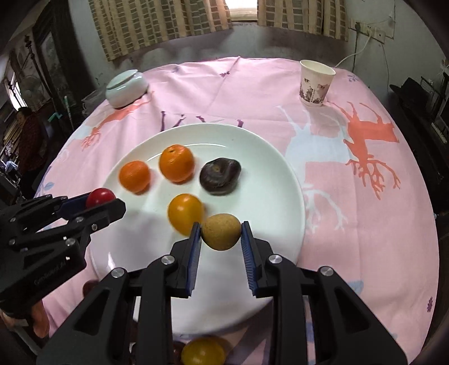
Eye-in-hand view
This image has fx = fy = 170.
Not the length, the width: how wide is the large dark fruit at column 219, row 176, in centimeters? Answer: Roughly 4.3 centimeters.
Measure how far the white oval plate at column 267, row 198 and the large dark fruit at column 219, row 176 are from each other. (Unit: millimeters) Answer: Looks like 59 millimeters.
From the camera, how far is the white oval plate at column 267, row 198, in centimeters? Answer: The depth is 18.7 centimeters.
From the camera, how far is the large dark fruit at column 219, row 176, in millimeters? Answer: Roughly 190 millimeters.
